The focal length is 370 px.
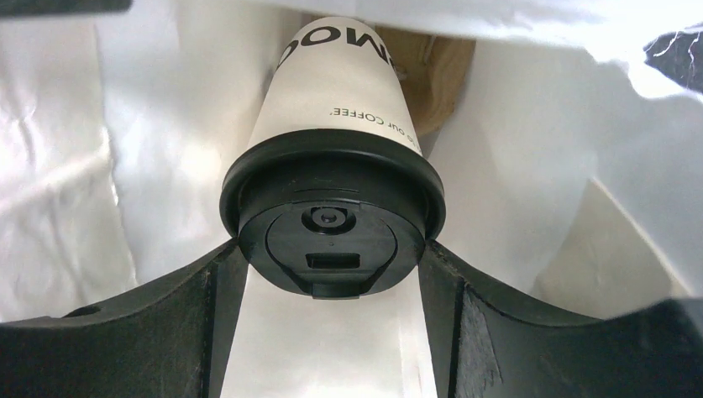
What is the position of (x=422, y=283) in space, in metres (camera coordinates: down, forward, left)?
(0.032, 0.138, -0.027)

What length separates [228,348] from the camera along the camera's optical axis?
128mm

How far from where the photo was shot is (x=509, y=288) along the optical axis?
9.3cm

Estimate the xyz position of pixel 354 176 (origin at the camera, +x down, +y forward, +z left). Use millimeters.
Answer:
(-7, 113, -1)

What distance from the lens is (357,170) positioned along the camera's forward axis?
0.114m

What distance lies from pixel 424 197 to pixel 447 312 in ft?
0.135

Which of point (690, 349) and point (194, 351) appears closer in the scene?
point (690, 349)

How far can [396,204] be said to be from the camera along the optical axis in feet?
0.391

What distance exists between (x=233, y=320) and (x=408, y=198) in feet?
0.248

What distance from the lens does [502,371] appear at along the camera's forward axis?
7.0 cm

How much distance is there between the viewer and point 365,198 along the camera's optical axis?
11.3 cm

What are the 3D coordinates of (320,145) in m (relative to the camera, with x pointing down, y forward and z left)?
(-0.016, 0.109, 0.009)

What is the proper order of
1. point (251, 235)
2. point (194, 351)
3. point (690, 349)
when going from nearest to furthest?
point (690, 349) → point (194, 351) → point (251, 235)

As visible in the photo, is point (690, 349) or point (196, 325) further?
point (196, 325)

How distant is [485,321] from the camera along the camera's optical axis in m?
0.078

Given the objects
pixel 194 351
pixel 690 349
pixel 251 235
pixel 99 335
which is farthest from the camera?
pixel 251 235

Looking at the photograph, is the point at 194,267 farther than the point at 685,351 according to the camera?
Yes

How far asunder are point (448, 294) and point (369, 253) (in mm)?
43

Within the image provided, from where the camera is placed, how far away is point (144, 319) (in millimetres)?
72

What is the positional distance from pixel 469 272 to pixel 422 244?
0.032 m

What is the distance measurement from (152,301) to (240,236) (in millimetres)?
47

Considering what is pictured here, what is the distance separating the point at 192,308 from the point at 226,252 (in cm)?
3.3

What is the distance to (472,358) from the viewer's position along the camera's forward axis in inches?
3.40
